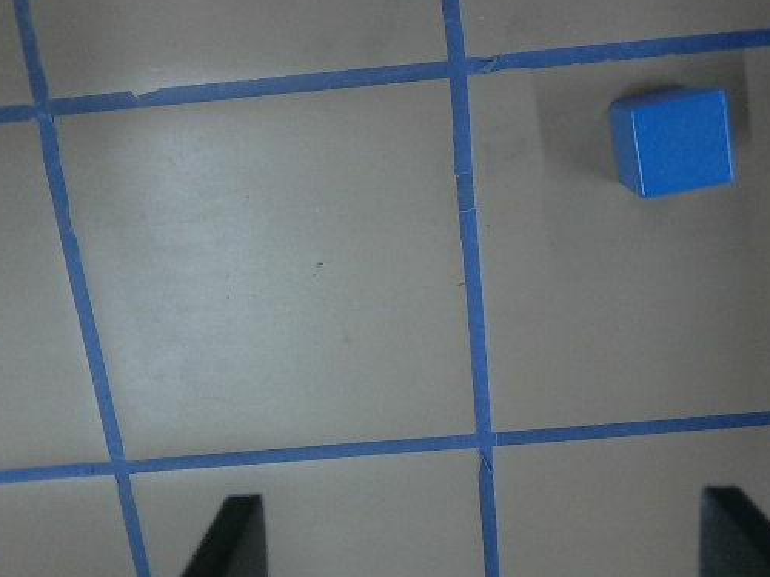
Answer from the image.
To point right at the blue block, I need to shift 0.115 meters to the right and 0.094 meters up.
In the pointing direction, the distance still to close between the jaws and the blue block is 0.224 meters.
